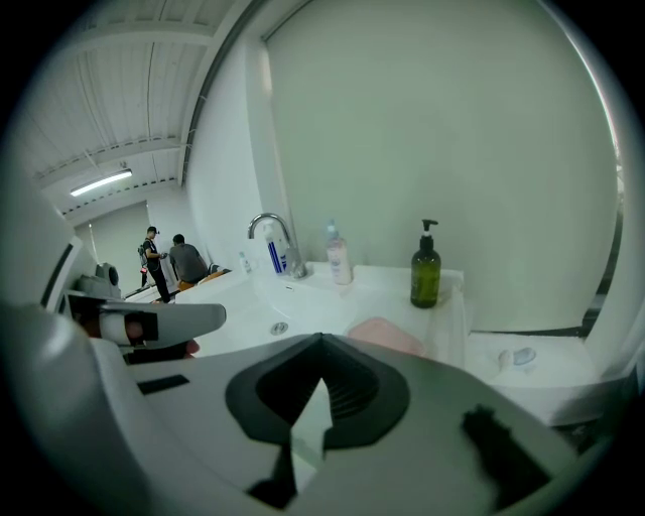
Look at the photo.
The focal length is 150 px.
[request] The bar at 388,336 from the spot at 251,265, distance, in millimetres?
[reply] 810 mm.
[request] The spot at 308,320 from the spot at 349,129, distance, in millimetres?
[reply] 743 mm.
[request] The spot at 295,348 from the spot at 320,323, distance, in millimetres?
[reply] 407 mm.
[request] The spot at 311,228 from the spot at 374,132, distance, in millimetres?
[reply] 512 mm.
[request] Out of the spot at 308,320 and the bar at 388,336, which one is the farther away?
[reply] The spot at 308,320.
